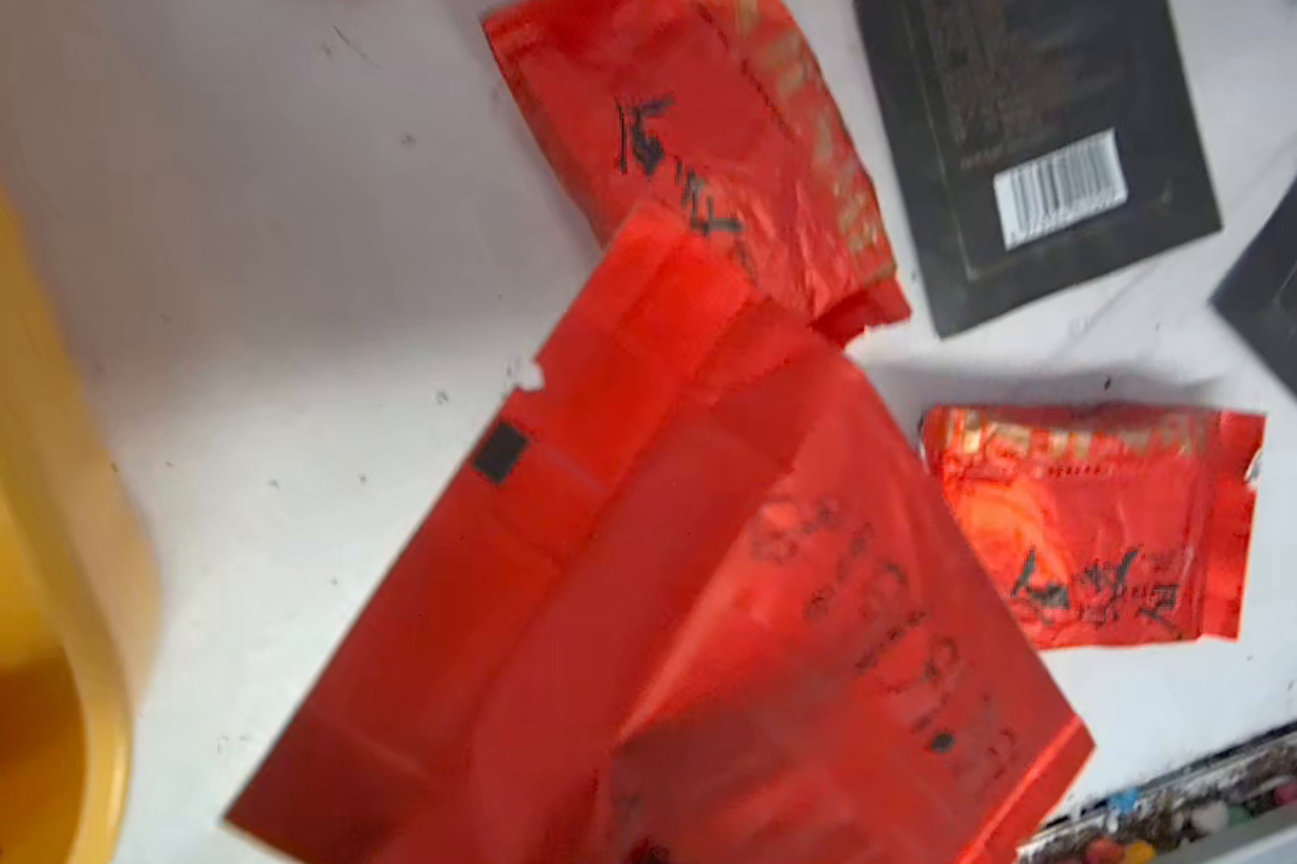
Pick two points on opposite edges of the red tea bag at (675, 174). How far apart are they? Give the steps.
True size ≈ 5.6 cm
Edges: (594, 228), (823, 78)
Size in pixels = sqrt((823 - 594)^2 + (228 - 78)^2) = 274 px
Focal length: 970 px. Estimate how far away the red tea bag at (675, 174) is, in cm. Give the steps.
Depth = focal length * true size / size in pixels = 970 * 5.6 / 274 = 19.8 cm
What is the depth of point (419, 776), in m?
0.073
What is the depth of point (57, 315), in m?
0.195
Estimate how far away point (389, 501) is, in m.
0.212
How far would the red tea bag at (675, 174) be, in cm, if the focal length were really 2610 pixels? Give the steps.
Depth = focal length * true size / size in pixels = 2610 * 5.6 / 274 = 53.3 cm
